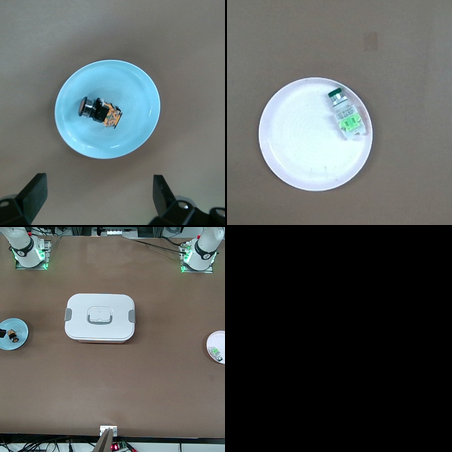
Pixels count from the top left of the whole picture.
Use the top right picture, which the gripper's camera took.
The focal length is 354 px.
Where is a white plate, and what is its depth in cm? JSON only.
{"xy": [314, 138], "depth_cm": 58.6}
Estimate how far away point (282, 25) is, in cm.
57.4
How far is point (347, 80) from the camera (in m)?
0.580
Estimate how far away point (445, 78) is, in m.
0.577
